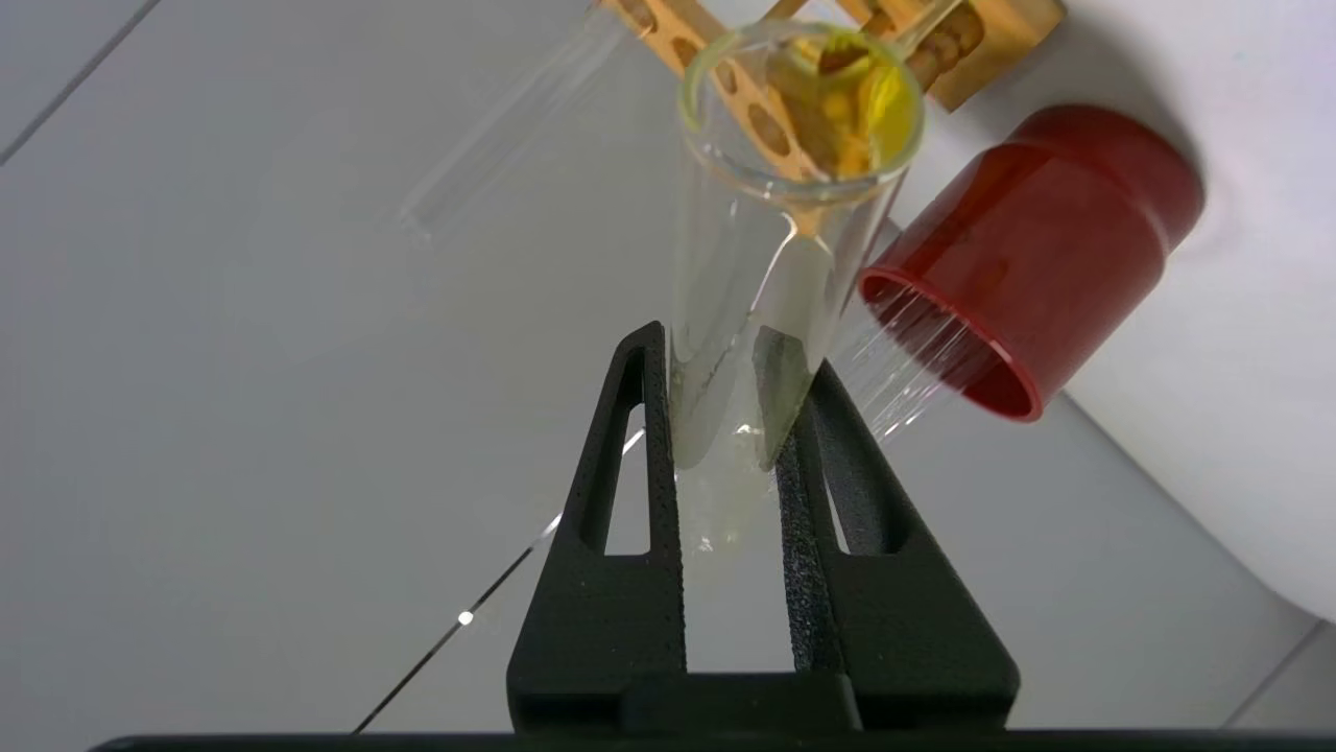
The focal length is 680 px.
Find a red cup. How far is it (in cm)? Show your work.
Location: (1036, 247)
Edge pixels: (968, 326), (1152, 132)
Span in the image = √((1152 - 968)² + (326 - 132)²) = 267 px
Physical span ≈ 8.9 cm
Distance = focal length · physical span / span in the image = 680 · 8.9 / 267 = 22.7 cm
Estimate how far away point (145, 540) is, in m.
0.429
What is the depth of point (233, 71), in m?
0.413
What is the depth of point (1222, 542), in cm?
43.9
